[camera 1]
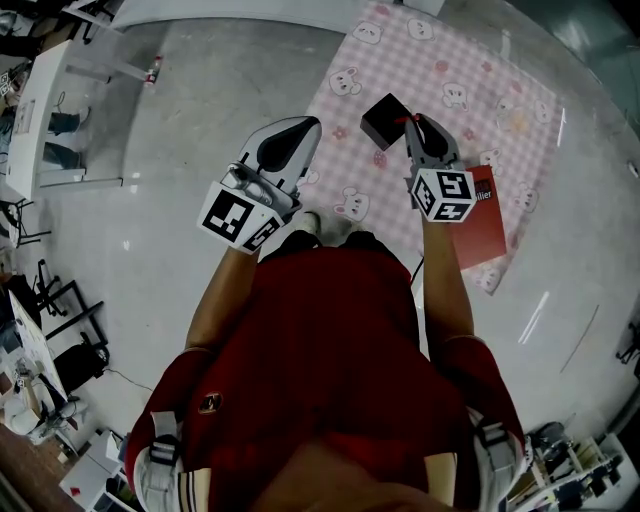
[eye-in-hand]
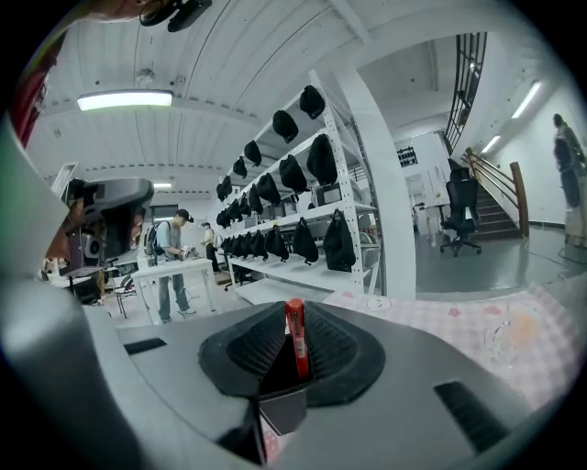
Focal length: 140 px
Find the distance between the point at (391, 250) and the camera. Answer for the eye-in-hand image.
877 mm
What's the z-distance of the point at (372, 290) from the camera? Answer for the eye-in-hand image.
807 mm
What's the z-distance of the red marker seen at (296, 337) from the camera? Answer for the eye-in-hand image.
106 mm
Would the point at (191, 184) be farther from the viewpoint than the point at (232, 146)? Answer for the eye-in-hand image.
yep
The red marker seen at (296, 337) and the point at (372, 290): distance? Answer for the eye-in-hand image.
911 mm
